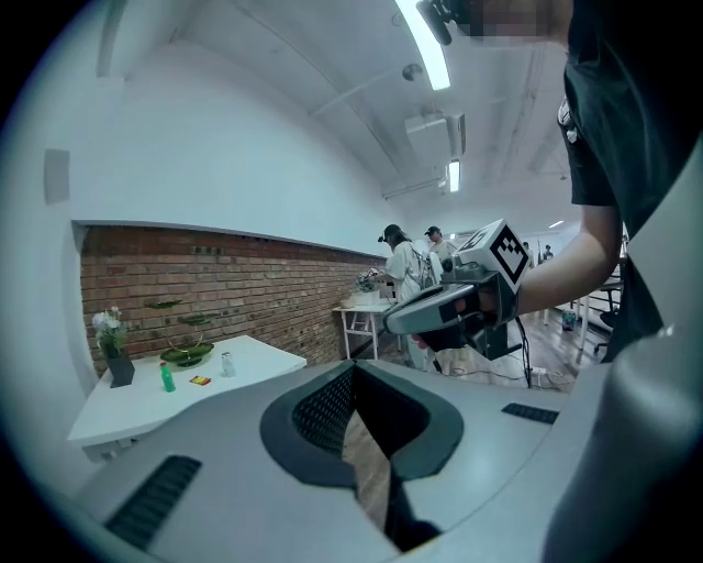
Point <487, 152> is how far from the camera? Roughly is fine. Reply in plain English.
The estimated depth of point <487, 152> from the camera is 227 cm.

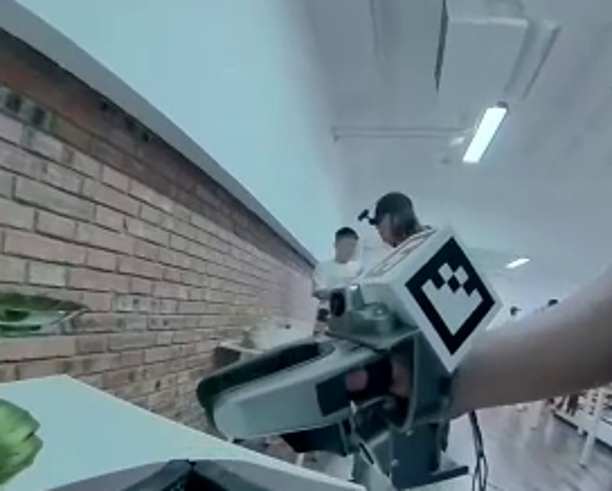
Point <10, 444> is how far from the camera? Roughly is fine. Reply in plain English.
The estimated depth of point <10, 444> from the camera is 22 cm.

